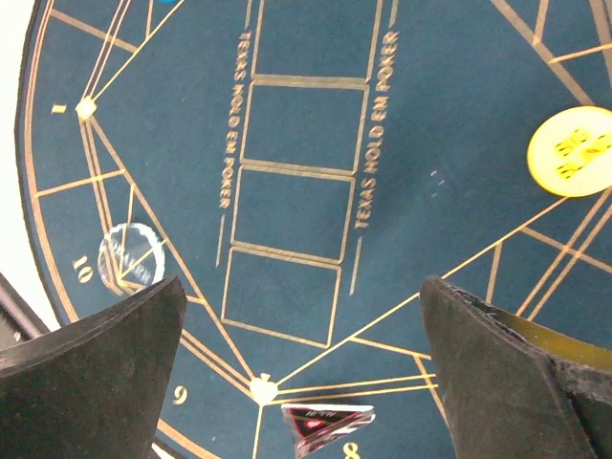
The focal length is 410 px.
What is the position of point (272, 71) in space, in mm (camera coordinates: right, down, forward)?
(-25, -116, 305)

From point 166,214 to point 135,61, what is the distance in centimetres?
13.2

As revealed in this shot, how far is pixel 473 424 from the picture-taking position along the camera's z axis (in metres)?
0.102

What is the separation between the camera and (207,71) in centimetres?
32.2

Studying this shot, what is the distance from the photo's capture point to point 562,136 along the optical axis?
0.792 feet

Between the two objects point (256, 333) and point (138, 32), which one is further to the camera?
point (138, 32)

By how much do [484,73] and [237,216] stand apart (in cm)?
19.5

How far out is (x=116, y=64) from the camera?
352 mm

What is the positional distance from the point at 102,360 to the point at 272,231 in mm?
223

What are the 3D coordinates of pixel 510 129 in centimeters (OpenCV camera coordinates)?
(12.5, -6.1, 25.4)

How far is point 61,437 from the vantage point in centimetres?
7.4

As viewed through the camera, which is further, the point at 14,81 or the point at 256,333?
the point at 14,81

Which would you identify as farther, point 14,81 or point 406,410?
point 14,81

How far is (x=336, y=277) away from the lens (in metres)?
0.295

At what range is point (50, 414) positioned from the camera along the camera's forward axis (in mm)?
71

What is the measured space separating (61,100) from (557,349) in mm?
426

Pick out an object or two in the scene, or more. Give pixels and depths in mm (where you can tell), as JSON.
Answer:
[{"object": "yellow disc", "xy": [579, 151], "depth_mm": 238}, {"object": "small dark triangular marker", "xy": [326, 424], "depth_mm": 268}, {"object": "clear disc", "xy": [131, 256]}]

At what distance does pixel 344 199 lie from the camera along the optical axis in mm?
290
